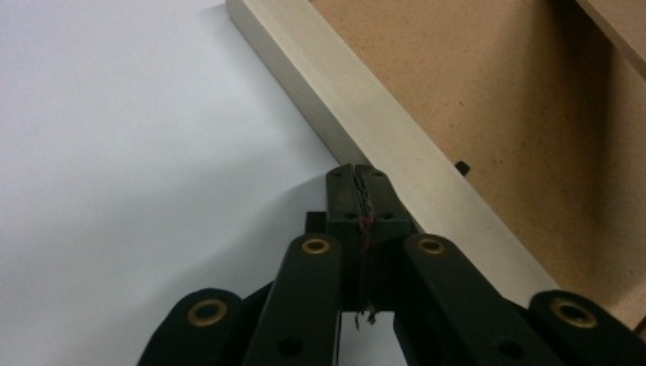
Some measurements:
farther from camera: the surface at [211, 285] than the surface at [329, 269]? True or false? True
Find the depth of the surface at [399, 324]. About 7.7 cm.
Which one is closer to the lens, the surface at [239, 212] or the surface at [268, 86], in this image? The surface at [239, 212] is in front.
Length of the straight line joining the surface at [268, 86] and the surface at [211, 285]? 7.9 cm or so.
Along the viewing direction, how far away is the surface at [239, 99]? I'd estimate 13.0 cm.
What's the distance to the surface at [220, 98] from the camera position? Around 12.8 cm.
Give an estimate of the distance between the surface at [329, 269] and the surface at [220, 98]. Just about 9.0 cm.
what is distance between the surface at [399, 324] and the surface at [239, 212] 6.1 cm or so.
